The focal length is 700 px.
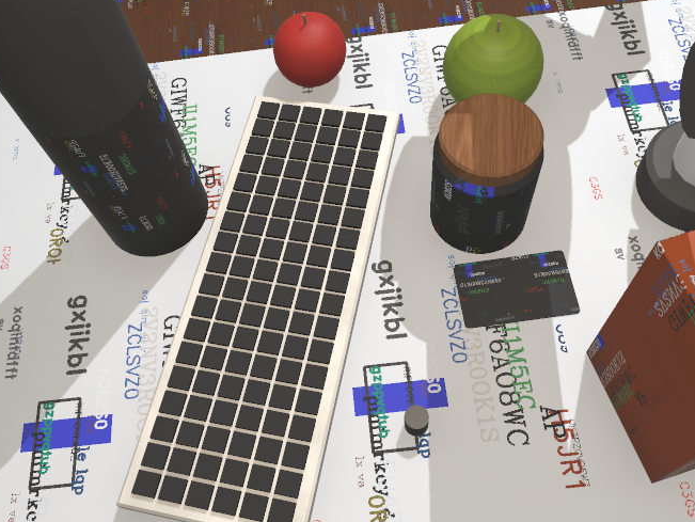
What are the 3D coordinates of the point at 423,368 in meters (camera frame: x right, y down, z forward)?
(0.055, 0.078, 0.511)

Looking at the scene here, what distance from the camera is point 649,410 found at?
1.417 ft

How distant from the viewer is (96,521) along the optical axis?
0.478 meters

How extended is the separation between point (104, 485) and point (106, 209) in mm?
196

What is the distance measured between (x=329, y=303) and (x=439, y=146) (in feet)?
0.457

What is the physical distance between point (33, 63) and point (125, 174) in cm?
10.9

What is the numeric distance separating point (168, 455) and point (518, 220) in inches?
11.80

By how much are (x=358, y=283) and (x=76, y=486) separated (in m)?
0.247

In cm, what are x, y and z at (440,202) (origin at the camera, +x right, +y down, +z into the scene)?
(6.8, -4.3, 51.5)

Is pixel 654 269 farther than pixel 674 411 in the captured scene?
No

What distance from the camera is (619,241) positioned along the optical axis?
0.547 meters

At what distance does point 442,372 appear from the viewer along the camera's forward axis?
20.04 inches

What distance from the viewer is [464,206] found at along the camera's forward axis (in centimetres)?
49.2

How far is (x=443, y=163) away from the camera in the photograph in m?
0.484

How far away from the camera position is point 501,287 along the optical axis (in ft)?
1.758

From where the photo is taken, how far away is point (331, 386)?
49.6 centimetres

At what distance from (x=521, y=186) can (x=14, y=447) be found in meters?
0.405

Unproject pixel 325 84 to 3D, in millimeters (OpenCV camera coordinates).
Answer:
(-20, -160, 645)

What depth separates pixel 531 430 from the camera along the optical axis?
484 millimetres
